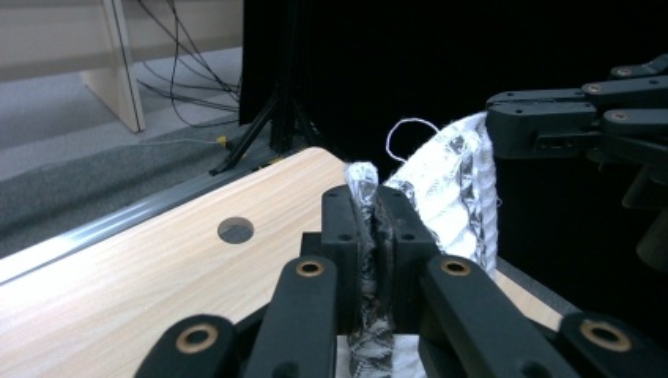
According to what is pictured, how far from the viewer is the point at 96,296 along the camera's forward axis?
368 mm

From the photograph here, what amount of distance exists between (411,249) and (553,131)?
11.7cm

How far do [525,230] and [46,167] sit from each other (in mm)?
1702

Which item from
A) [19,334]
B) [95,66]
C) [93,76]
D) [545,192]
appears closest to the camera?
[19,334]

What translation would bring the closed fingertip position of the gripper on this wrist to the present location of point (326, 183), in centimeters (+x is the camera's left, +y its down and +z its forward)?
(2.2, -1.7, 47.1)

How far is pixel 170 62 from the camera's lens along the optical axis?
207.4 cm

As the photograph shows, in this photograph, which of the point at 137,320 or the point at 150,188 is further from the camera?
the point at 150,188

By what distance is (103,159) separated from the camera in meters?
1.388

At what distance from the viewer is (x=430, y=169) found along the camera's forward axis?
12.4 cm

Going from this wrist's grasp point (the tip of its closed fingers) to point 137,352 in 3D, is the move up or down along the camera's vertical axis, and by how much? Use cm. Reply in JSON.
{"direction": "down", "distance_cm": 15.4}

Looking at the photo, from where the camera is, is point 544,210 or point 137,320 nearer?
point 137,320

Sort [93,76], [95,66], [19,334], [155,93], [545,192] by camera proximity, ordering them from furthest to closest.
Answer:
1. [155,93]
2. [93,76]
3. [95,66]
4. [545,192]
5. [19,334]

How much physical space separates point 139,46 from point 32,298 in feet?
4.408

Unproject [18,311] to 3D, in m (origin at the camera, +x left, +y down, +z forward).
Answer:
(0.319, 0.123, 0.343)

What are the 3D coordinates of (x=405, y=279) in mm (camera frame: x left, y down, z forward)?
(-15, 19, 74)

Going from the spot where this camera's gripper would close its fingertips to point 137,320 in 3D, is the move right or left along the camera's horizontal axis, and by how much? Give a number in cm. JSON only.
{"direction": "left", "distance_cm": 21.7}

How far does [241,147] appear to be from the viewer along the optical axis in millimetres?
1459

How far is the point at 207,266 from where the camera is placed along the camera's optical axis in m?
0.422

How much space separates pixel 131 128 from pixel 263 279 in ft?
4.839

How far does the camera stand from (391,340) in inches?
3.55

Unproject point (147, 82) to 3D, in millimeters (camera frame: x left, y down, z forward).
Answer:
(1020, -582, 1855)

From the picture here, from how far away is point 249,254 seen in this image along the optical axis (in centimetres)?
44.8

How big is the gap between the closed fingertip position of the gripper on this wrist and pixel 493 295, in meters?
0.059

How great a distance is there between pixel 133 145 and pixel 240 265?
133.5cm

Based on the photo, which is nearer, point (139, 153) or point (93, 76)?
point (139, 153)

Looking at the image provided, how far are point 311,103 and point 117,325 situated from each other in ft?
4.015

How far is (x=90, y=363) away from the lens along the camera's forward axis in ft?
1.053
